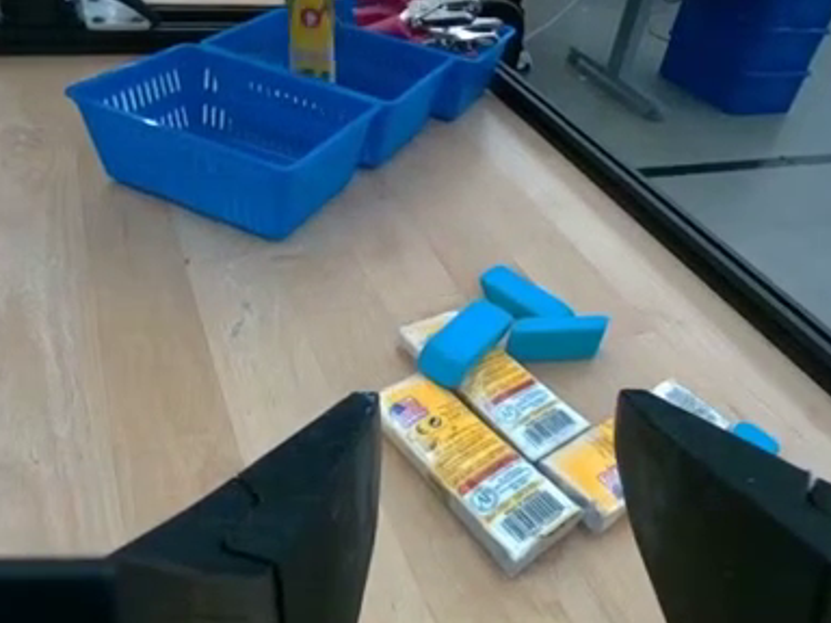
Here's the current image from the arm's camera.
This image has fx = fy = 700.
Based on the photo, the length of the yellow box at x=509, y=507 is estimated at 9 cm.
